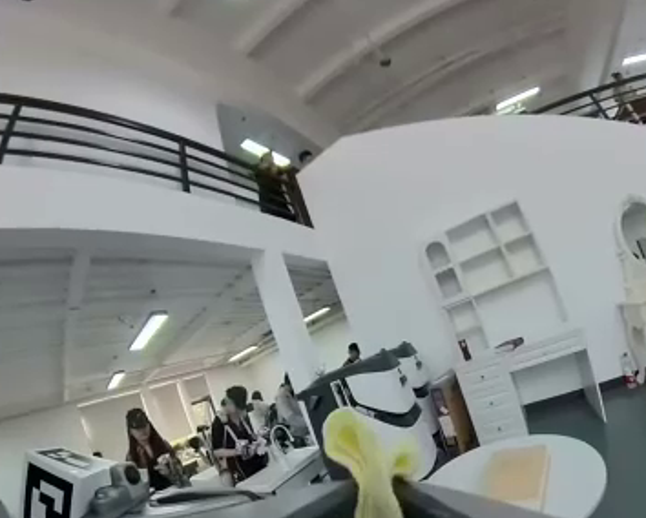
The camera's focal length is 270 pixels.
| the spot at pixel 531,301 depth (from camera) | 2.00m |
| depth at the spot at pixel 515,467 | 0.41m |
| the spot at pixel 407,301 z-depth | 2.66m |
| the spot at pixel 491,475 compared to the spot at pixel 384,155, nearer | the spot at pixel 491,475 |
